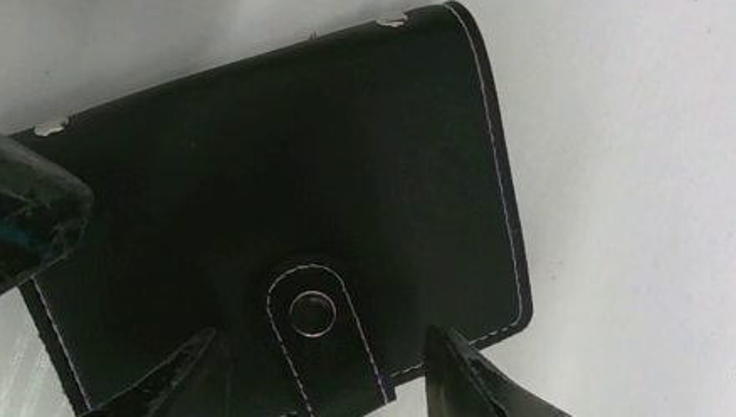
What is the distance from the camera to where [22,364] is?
5.81 inches

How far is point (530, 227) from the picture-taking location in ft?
0.611

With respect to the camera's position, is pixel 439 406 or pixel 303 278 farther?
pixel 303 278

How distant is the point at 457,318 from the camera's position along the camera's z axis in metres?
0.166

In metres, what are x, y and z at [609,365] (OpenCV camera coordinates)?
(0.066, 0.043, 0.199)

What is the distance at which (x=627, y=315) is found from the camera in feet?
0.655

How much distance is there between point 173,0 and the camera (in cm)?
15.1

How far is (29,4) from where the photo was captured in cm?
14.2

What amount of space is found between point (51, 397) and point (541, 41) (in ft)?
0.460

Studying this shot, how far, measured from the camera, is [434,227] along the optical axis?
0.161 metres

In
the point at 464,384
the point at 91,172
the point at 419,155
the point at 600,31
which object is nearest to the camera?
the point at 464,384

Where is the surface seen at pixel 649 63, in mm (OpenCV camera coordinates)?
(72, -37, 193)

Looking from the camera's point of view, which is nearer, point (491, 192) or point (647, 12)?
point (491, 192)

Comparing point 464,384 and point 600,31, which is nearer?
point 464,384

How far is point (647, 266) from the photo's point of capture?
20.0 cm

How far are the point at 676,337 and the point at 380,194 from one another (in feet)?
0.346

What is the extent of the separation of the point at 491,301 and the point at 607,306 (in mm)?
46

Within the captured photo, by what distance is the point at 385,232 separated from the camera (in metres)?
0.157

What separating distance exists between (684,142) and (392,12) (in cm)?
9.0

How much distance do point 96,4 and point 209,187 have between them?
0.143ft

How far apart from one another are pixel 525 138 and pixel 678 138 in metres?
0.046

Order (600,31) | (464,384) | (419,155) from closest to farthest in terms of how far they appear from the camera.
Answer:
(464,384)
(419,155)
(600,31)

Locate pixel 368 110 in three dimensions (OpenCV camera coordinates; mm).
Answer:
(0, -20, 153)
